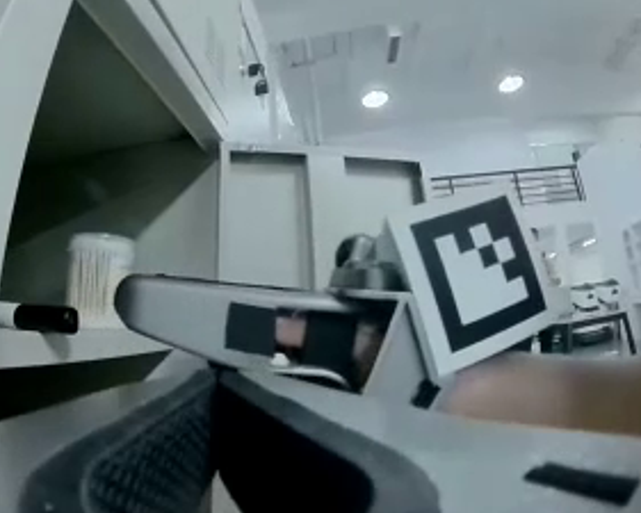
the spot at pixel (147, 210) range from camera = 36.5 centimetres
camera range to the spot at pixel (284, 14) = 154.2 centimetres
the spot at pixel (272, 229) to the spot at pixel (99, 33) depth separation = 17.8 centimetres
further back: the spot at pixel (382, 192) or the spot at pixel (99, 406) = the spot at pixel (382, 192)
